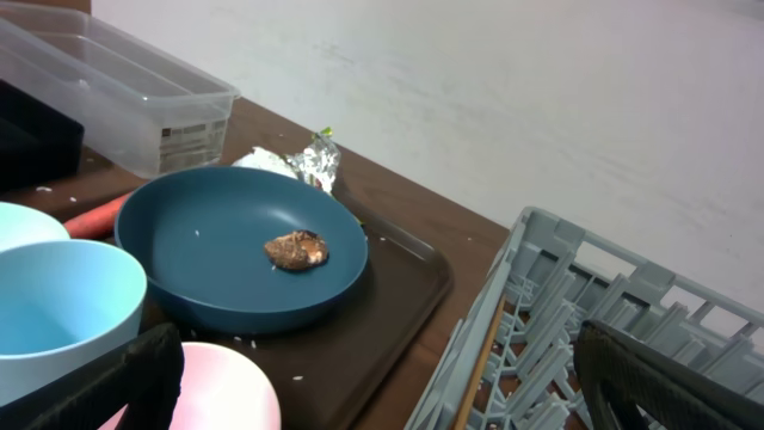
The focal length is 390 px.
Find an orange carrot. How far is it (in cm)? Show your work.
Position in the image: (91, 226)
Opposite edges: (96, 208), (108, 235)
Span in the image = sqrt((108 - 96)**2 + (235 - 208)**2) = 30 px
Actual span ~ 2.4 cm
Depth = focal length * actual span / span in the image = 390 * 2.4 / 30 = 31.2 cm
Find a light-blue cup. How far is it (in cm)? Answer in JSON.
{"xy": [73, 281], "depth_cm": 21.3}
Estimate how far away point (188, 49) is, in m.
0.774
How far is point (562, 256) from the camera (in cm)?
43.9
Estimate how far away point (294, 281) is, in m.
0.352
